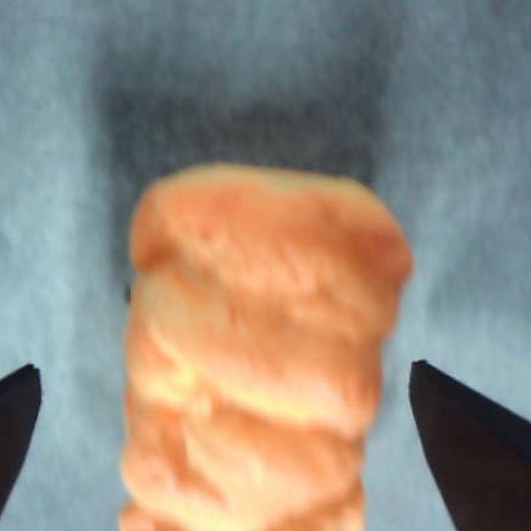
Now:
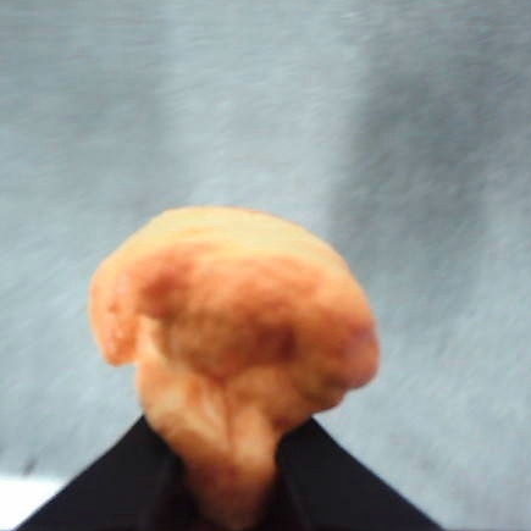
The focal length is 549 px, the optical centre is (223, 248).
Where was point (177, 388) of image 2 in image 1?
moved
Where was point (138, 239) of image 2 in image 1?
moved
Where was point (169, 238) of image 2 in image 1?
moved
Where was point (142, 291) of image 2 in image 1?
moved
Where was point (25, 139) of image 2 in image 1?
out of view
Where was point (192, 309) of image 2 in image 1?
moved
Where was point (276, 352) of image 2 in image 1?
moved
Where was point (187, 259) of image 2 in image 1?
moved
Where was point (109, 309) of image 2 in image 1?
moved
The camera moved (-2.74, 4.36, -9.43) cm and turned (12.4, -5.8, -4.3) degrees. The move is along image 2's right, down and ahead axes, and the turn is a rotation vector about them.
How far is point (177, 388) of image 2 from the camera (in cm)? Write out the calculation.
Match in image 1: it moved, so can't triangulate
Estimated depth ≈ 8.3 cm
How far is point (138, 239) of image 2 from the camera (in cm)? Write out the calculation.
Match in image 1: it moved, so can't triangulate
Estimated depth ≈ 9.7 cm
